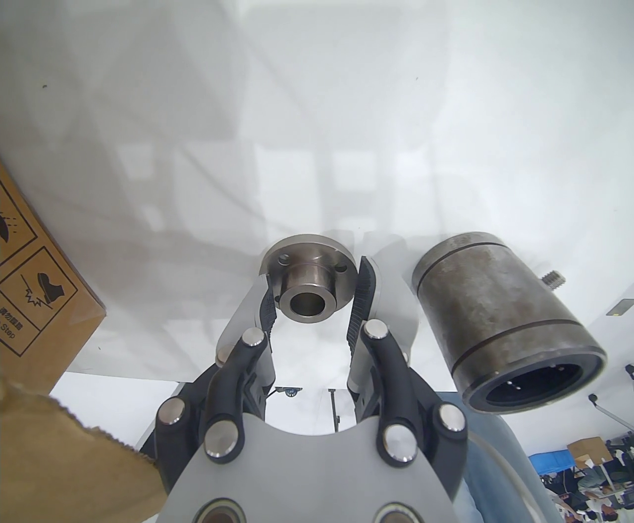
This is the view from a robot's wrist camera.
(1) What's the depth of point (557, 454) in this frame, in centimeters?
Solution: 211.5
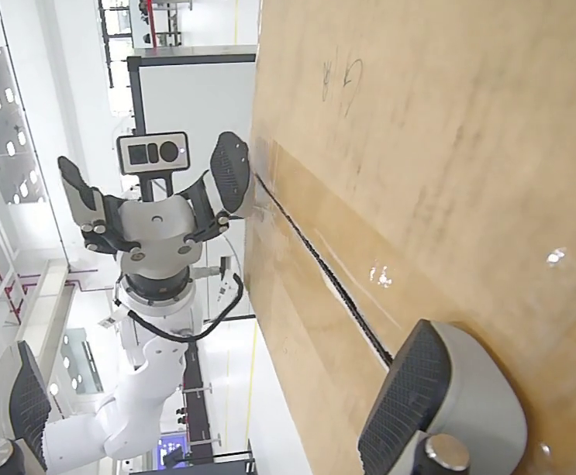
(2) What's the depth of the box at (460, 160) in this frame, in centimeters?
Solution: 11.0
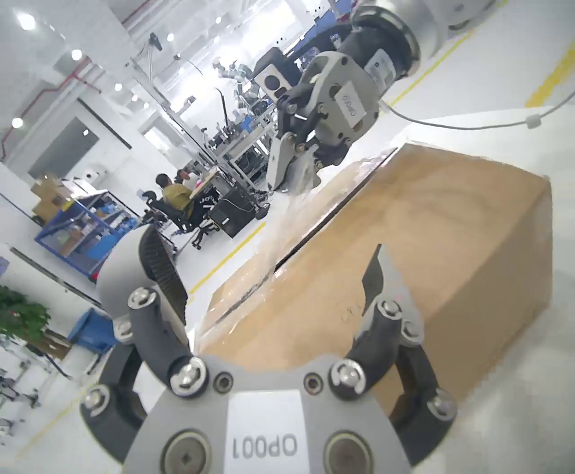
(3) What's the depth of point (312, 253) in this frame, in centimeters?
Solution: 21.7
